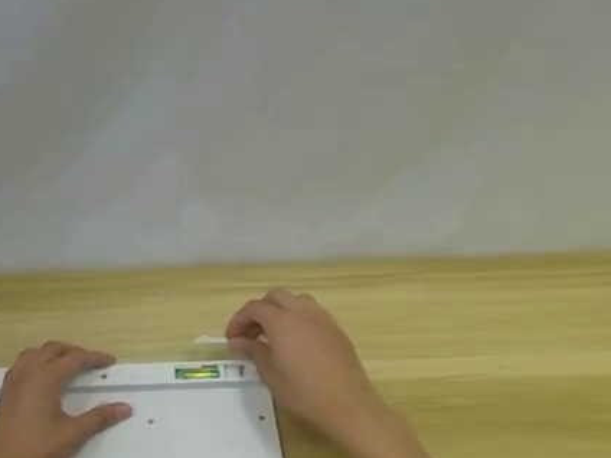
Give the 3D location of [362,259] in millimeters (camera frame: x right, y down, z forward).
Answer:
(50, 33, 729)

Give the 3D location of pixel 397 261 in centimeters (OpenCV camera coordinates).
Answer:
(8.2, 3.5, 73.2)

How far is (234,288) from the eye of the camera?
69.7 centimetres

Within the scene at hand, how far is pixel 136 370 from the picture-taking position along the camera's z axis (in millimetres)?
610

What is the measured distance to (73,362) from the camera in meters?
0.566

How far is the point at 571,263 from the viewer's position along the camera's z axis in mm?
770

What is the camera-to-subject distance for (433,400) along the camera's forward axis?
26.10 inches

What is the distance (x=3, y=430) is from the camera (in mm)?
509

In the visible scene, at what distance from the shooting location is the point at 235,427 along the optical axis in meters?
0.602

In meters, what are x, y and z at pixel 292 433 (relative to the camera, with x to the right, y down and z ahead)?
(-0.010, 0.186, 0.612)

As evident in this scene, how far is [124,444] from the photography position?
1.872 ft

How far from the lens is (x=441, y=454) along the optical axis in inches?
24.88
